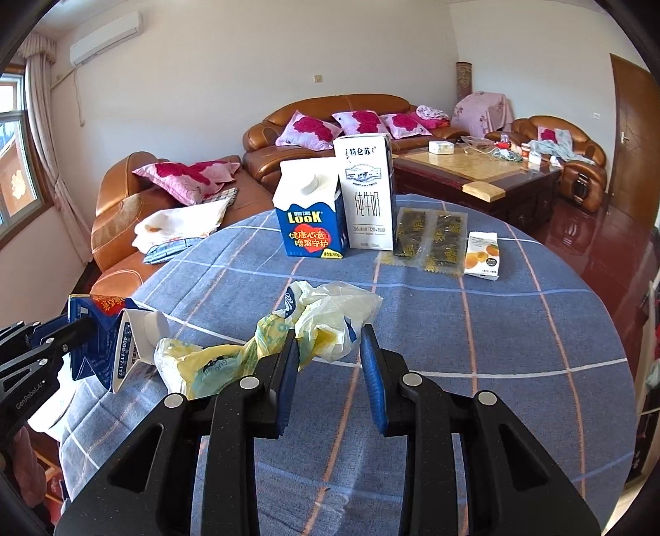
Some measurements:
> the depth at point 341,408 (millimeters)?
roughly 154 mm
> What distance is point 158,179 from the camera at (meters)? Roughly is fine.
roughly 1.14 m
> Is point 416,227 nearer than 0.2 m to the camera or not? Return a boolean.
false
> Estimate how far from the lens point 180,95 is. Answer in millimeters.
roughly 1696 mm
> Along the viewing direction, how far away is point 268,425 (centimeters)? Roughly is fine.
roughly 6 cm
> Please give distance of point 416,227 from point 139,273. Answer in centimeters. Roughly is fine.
roughly 95 cm
